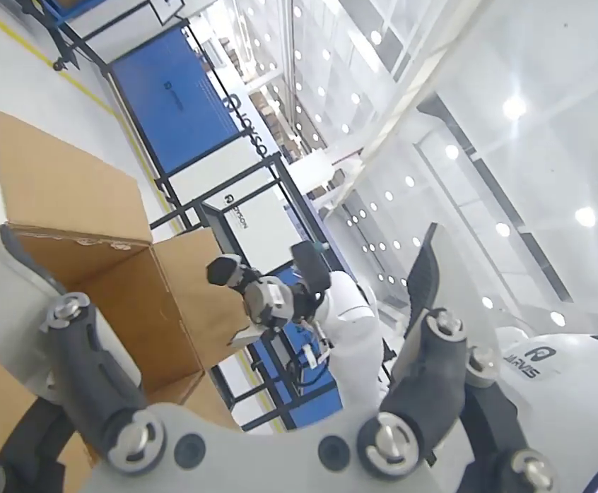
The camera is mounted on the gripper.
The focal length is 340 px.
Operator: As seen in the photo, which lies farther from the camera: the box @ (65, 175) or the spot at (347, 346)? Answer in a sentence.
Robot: The spot at (347, 346) is the farther one.
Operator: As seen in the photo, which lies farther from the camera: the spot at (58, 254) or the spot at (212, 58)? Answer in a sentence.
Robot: The spot at (212, 58) is the farther one.
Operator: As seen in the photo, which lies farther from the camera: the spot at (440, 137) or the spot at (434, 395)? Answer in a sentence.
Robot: The spot at (440, 137) is the farther one.
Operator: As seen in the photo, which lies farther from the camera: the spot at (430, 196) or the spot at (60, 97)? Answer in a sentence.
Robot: The spot at (430, 196) is the farther one.
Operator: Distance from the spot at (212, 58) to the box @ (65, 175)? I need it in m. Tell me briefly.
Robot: ~3.77 meters
